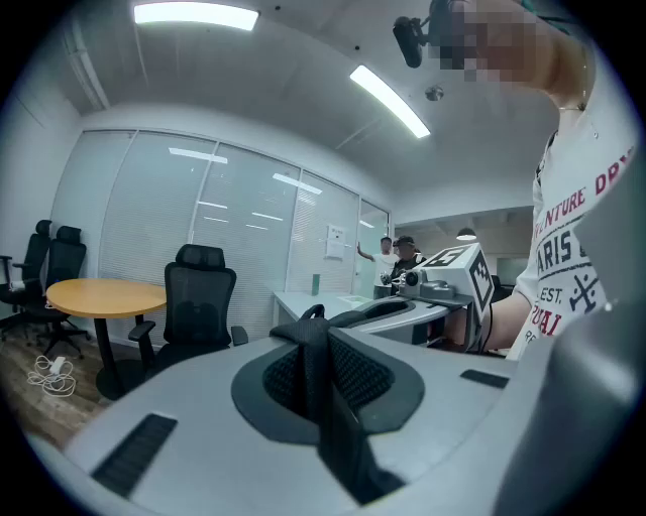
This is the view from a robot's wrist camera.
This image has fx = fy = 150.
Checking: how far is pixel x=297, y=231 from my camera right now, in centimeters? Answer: Depth: 179.6 cm.
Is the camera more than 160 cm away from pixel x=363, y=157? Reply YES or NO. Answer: YES.
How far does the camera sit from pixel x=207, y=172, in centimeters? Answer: Maybe 124.7 cm.
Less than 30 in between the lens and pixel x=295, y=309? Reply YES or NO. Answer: NO.
